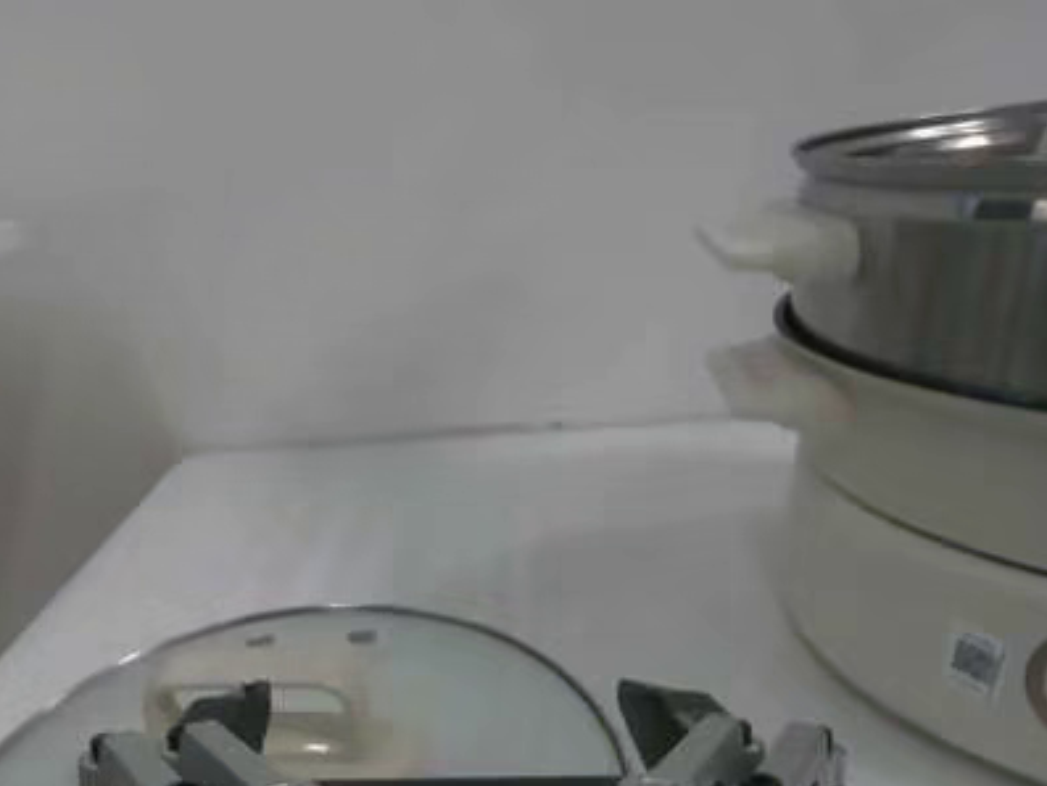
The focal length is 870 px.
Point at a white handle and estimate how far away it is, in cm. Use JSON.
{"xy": [789, 241], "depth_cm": 32.0}
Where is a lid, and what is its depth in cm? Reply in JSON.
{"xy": [407, 692], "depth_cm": 40.6}
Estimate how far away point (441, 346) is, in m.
0.691
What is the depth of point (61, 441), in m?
0.762
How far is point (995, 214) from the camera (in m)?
0.256
